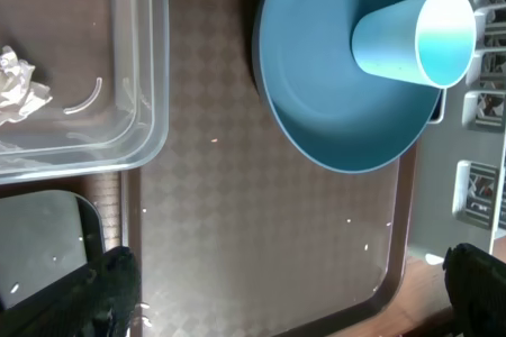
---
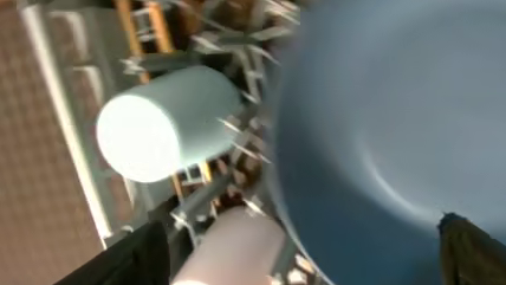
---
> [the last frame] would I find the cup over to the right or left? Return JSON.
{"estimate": "left"}
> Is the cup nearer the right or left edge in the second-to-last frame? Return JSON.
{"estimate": "right"}
